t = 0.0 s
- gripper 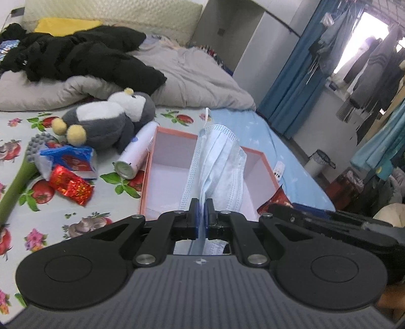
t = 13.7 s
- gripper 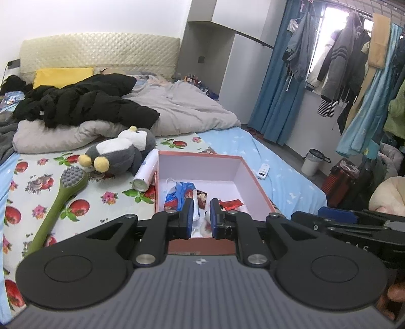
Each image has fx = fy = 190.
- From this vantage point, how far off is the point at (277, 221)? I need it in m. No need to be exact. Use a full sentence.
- The camera is separated from the point at (277, 221) by 0.1 m.
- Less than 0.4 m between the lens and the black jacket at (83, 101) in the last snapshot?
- no
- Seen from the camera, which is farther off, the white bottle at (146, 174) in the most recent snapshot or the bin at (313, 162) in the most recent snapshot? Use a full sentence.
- Between the white bottle at (146, 174) in the most recent snapshot and the bin at (313, 162) in the most recent snapshot, the object deeper in the scene is the bin.
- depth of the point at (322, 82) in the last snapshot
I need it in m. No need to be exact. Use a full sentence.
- From where the picture was taken, the point at (322, 82) in the last snapshot is about 1.4 m away.
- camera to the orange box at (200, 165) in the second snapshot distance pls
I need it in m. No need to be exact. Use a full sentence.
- Looking through the camera, the orange box at (200, 165) in the second snapshot is about 0.7 m away.
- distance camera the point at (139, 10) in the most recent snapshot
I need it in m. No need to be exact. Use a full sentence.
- The point at (139, 10) in the most recent snapshot lies at roughly 1.5 m from the camera.
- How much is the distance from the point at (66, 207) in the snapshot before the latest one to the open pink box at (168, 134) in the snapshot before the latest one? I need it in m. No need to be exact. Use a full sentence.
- The point at (66, 207) in the snapshot before the latest one and the open pink box at (168, 134) in the snapshot before the latest one sit about 0.3 m from each other.
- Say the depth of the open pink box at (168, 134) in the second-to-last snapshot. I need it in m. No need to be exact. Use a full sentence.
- The distance from the camera to the open pink box at (168, 134) in the second-to-last snapshot is 0.5 m.
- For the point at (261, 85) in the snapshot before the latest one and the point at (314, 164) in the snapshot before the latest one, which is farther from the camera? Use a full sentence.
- Comparing the point at (314, 164) in the snapshot before the latest one and the point at (261, 85) in the snapshot before the latest one, the more distant object is the point at (261, 85) in the snapshot before the latest one.
